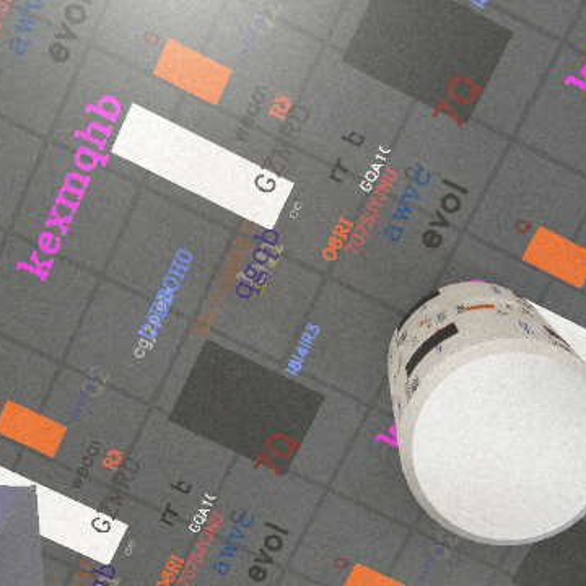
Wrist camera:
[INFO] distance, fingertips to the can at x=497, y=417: 19.4 centimeters
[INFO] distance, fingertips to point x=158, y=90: 31.3 centimeters
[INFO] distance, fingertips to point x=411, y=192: 29.6 centimeters
